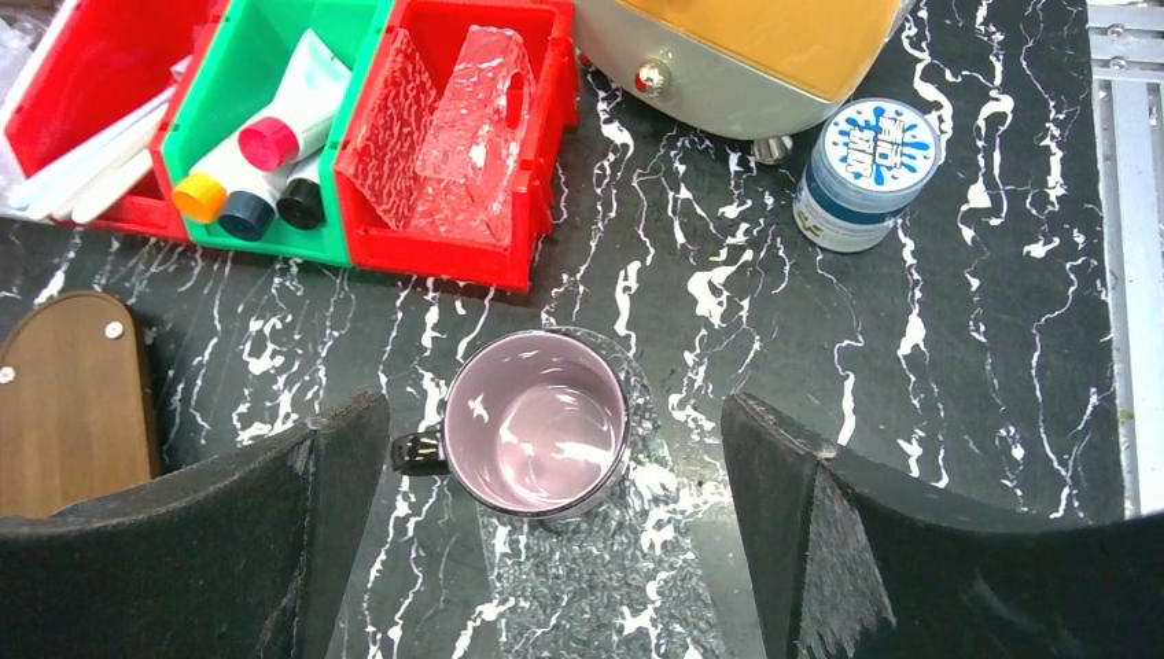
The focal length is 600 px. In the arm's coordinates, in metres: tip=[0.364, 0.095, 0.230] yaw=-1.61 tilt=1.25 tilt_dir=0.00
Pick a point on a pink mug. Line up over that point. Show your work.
Pink mug: at (540, 419)
Spot straight below the gripper: (604, 481)
Error right in the image ≈ -0.044 m
Error up in the image ≈ 0.048 m
Image right, in the arm's axes = (cos(yaw), sin(yaw)) = (cos(-1.61), sin(-1.61)) = (-0.039, -0.999)
Image up, in the arm's axes = (-sin(yaw), cos(yaw)) = (0.999, -0.039)
Move = error right · image right + error up · image up = -0.044 · (-0.039, -0.999) + 0.048 · (0.999, -0.039) = (0.050, 0.042) m
Target = tip + move = (0.364, 0.095) + (0.050, 0.042) = (0.414, 0.137) m
Distance to move = √(0.050² + 0.042²) = 0.065 m
Lined up before moving (within 0.02 m)? 0.065 ≥ 0.02, so no
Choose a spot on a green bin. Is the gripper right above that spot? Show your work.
Green bin: at (234, 106)
Spot straight below the gripper: (604, 481)
Error right in the image ≈ -0.249 m
Error up in the image ≈ 0.260 m
Image right, in the arm's axes = (cos(yaw), sin(yaw)) = (cos(-1.61), sin(-1.61)) = (-0.039, -0.999)
Image up, in the arm's axes = (-sin(yaw), cos(yaw)) = (0.999, -0.039)
Move = error right · image right + error up · image up = -0.249 · (-0.039, -0.999) + 0.260 · (0.999, -0.039) = (0.269, 0.239) m
Target = tip + move = (0.364, 0.095) + (0.269, 0.239) = (0.633, 0.334) m
Distance to move = √(0.269² + 0.239²) = 0.360 m
Lined up (within 0.02 m)? 0.360 ≥ 0.02, so no
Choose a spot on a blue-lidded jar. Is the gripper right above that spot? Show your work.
Blue-lidded jar: at (866, 170)
Spot straight below the gripper: (604, 481)
Error right in the image ≈ 0.148 m
Error up in the image ≈ 0.162 m
Image right, in the arm's axes = (cos(yaw), sin(yaw)) = (cos(-1.61), sin(-1.61)) = (-0.039, -0.999)
Image up, in the arm's axes = (-sin(yaw), cos(yaw)) = (0.999, -0.039)
Move = error right · image right + error up · image up = 0.148 · (-0.039, -0.999) + 0.162 · (0.999, -0.039) = (0.156, -0.154) m
Target = tip + move = (0.364, 0.095) + (0.156, -0.154) = (0.520, -0.059) m
Distance to move = √(0.156² + (-0.154)²) = 0.219 m
Lined up (within 0.02 m)? 0.219 ≥ 0.02, so no
